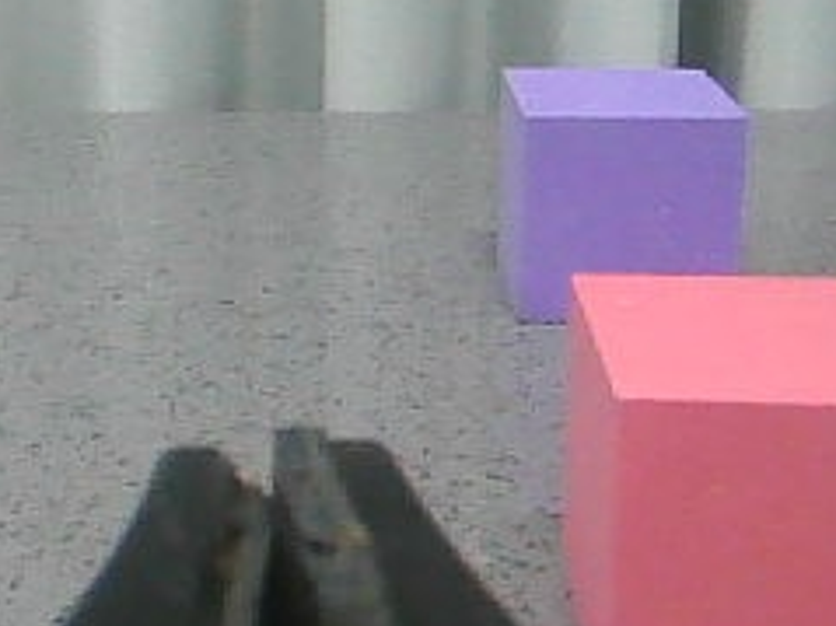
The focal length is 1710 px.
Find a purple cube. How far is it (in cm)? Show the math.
Position in the image: (624, 159)
Endpoints: (503, 192), (744, 199)
Size in pixels = √((744 - 503)² + (199 - 192)²) = 241 px
Actual size ≈ 6.5 cm
Distance from the camera = focal length × actual size / size in pixels = 1710 × 6.5 / 241 = 46.1 cm
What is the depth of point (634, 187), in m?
0.469
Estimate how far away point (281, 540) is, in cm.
11.4
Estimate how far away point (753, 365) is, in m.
0.294
